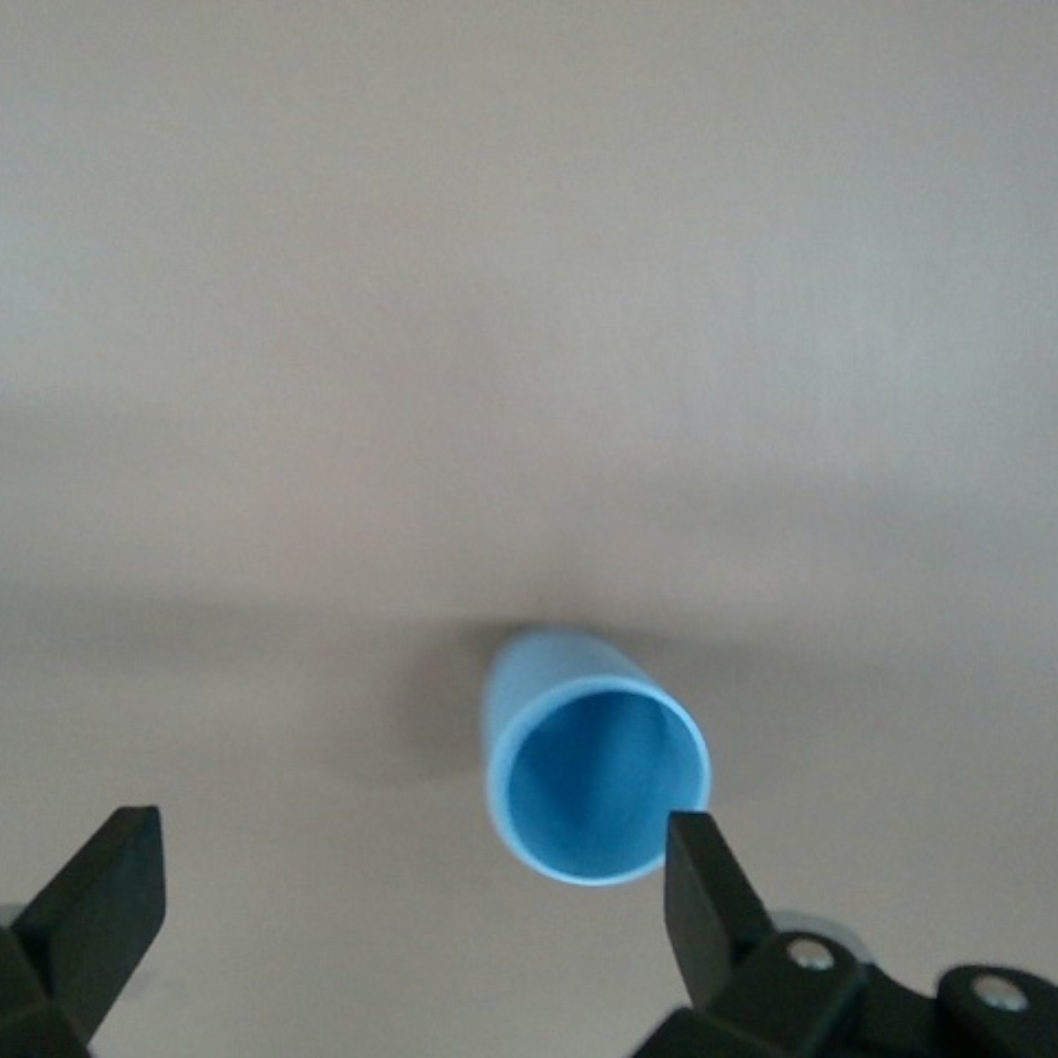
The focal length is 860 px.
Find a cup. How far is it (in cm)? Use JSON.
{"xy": [596, 754], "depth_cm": 36.3}
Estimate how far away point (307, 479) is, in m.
0.360
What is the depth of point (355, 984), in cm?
40.8
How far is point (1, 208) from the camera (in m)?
0.329
